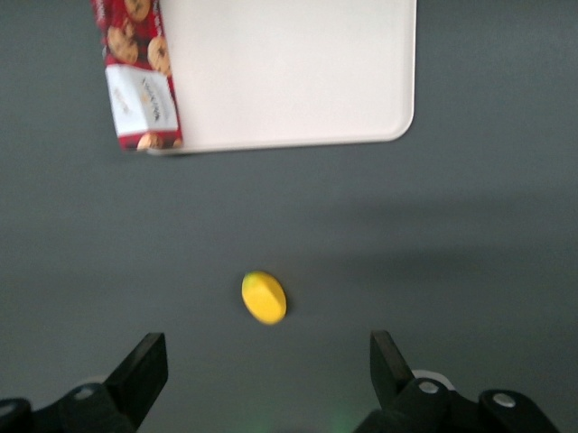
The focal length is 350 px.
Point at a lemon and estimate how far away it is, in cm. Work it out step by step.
Pixel: (264, 298)
Edges: (244, 276), (284, 316)
Span in the image = sqrt((284 - 244)^2 + (316 - 276)^2) = 57 px
Actual span ≈ 8.4 cm
Depth = focal length * actual span / span in the image = 350 * 8.4 / 57 = 51.6 cm
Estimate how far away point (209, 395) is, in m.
0.608
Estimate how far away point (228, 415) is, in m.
0.618
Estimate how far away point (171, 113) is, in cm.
45.0
